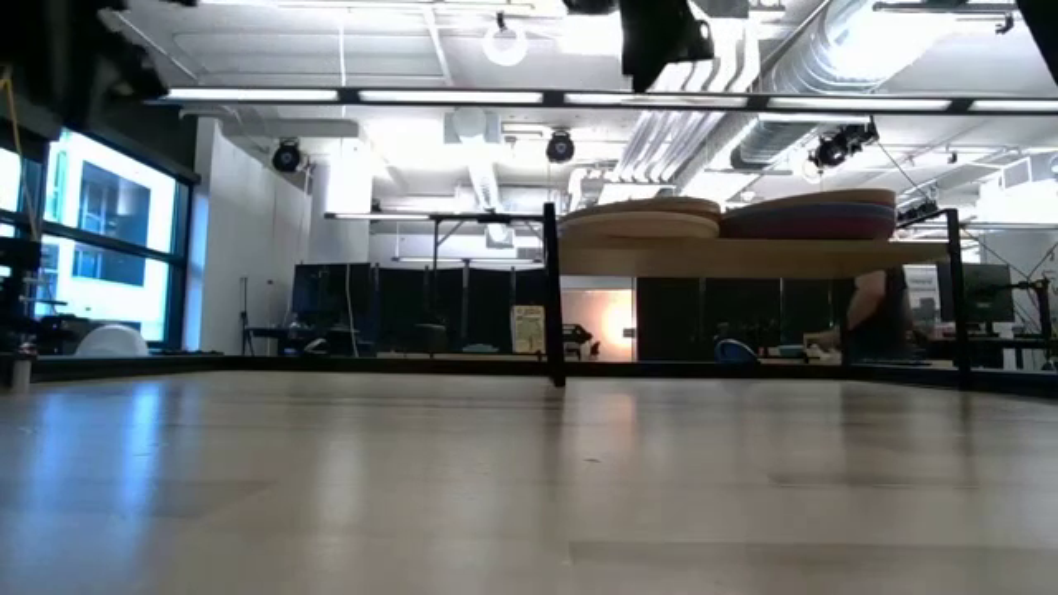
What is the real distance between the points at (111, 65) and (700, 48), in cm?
46.3
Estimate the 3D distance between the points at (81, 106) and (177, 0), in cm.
9.6
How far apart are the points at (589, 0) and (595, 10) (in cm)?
1.4
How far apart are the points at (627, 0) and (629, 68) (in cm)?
5.2
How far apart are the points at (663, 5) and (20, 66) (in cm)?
39.9
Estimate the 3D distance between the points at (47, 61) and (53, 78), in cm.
0.8
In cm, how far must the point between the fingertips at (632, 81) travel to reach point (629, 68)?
1.3
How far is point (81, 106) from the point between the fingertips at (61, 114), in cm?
1.6
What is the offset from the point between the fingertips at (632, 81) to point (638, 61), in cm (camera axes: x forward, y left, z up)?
-1.5, -0.2, 0.9
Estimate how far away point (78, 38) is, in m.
0.328
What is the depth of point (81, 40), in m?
0.328
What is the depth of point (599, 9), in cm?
49.1
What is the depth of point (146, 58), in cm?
37.3
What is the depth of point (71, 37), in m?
0.328
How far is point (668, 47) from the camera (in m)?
0.435
